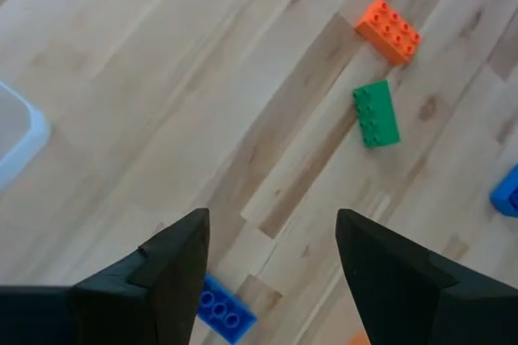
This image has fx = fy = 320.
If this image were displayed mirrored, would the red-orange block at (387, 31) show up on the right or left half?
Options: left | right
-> left
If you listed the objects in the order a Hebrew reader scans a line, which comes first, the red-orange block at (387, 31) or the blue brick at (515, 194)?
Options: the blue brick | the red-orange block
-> the blue brick
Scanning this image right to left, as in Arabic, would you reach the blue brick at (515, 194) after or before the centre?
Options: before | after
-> before
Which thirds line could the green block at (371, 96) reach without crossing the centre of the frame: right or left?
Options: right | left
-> right
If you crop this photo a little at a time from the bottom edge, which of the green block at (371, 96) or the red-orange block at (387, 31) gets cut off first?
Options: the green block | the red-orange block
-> the green block
